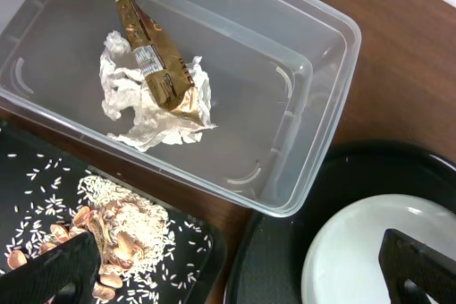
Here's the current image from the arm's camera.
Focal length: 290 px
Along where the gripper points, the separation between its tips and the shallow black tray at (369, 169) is 226 millimetres.
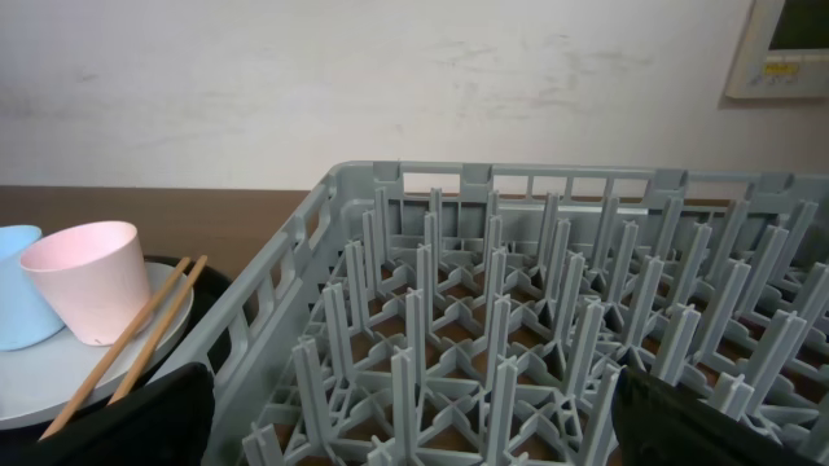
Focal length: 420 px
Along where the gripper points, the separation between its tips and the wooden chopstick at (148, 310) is 213 millimetres.
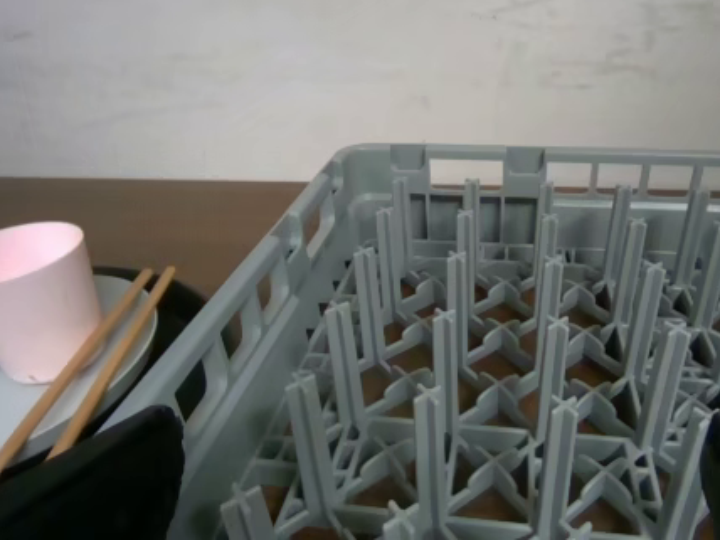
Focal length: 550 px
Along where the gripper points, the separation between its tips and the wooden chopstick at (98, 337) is 213 millimetres.
